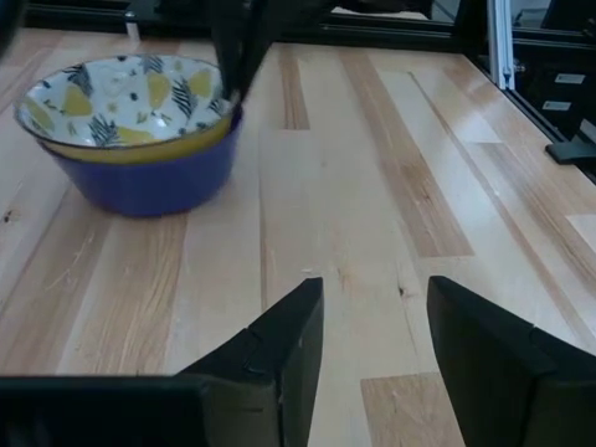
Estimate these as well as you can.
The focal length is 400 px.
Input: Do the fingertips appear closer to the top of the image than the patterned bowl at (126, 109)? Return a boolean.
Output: false
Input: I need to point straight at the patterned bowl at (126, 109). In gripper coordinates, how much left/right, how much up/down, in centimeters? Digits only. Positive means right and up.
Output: -15.8, 3.8
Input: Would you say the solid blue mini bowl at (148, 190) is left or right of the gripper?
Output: left
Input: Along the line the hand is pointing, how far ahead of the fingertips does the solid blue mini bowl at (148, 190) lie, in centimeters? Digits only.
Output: 12.2
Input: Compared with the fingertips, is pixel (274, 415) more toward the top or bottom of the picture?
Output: bottom
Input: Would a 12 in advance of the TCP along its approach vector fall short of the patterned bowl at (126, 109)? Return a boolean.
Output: false
